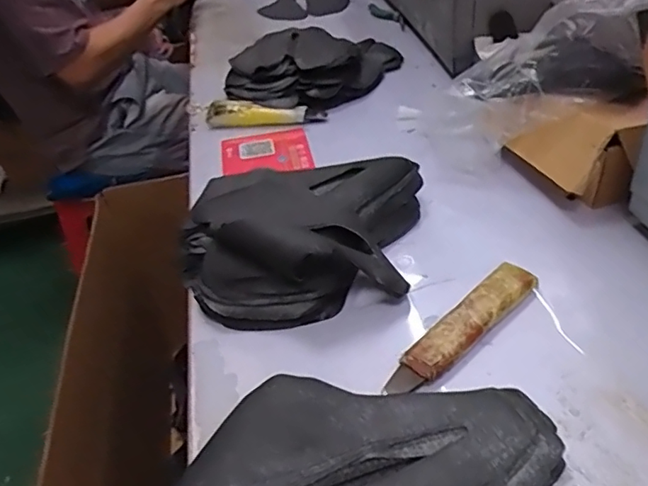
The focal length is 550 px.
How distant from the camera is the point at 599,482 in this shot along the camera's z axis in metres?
0.372

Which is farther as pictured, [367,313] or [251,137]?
[251,137]

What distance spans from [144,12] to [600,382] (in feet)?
3.629

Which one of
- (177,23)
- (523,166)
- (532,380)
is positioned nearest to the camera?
(532,380)

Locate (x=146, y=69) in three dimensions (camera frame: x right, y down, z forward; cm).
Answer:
(-42.7, -41.7, 136.2)

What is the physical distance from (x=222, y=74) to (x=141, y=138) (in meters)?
0.493

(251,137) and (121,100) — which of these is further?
(121,100)

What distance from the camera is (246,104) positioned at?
826 millimetres

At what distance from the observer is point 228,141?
823 millimetres

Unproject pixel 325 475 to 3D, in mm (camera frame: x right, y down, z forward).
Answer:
(1, 160, 382)

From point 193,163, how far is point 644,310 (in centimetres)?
60.9

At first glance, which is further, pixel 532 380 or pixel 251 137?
pixel 251 137

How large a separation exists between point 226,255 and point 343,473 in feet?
0.771

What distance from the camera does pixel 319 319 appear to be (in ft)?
1.699

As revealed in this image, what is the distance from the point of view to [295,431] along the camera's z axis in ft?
1.320

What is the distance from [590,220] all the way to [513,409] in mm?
296

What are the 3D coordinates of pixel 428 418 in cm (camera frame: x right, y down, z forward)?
(7.6, 12.8, 40.0)

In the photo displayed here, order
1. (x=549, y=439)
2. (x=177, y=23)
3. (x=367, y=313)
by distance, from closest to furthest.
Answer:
(x=549, y=439)
(x=367, y=313)
(x=177, y=23)

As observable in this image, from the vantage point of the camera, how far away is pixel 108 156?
52.46 inches

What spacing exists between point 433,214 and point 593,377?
0.258 metres

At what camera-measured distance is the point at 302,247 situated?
1.550ft

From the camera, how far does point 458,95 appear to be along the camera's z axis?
0.621 metres

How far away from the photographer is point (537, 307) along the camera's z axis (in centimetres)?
50.5
